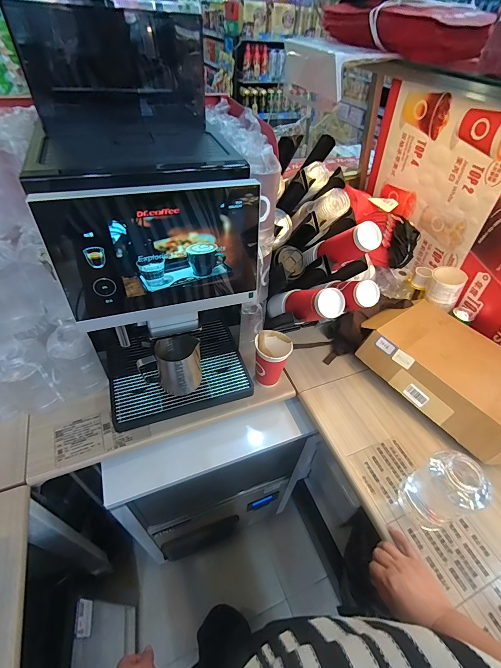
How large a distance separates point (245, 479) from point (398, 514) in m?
0.660

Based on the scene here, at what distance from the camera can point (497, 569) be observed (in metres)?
0.557

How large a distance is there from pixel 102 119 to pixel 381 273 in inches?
33.15

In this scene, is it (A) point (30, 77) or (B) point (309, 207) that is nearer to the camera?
(A) point (30, 77)

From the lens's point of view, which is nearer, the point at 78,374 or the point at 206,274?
the point at 206,274

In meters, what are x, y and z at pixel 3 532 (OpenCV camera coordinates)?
(-0.432, 0.348, 0.550)

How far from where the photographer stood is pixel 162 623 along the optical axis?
1.093 m

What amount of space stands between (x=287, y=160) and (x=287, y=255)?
0.251 metres

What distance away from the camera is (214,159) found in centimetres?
50.0

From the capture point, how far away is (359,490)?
63.5 cm

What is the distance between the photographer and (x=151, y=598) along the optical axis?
1135 mm

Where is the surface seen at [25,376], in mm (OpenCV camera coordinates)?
(-445, 83, 622)

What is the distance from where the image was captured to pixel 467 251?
2.797 feet

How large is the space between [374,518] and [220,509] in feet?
2.135

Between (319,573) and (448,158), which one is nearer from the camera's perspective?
(448,158)

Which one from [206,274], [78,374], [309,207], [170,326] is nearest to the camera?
[206,274]

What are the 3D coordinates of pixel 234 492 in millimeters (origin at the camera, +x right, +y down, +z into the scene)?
(-58, 572, 1137)

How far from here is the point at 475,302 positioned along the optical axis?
0.875 meters

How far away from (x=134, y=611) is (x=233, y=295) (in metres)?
1.248

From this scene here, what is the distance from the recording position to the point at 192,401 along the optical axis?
684 mm

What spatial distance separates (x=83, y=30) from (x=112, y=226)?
1174 millimetres

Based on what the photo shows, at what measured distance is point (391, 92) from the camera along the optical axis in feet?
2.995

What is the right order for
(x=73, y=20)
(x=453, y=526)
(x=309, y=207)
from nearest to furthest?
1. (x=453, y=526)
2. (x=309, y=207)
3. (x=73, y=20)
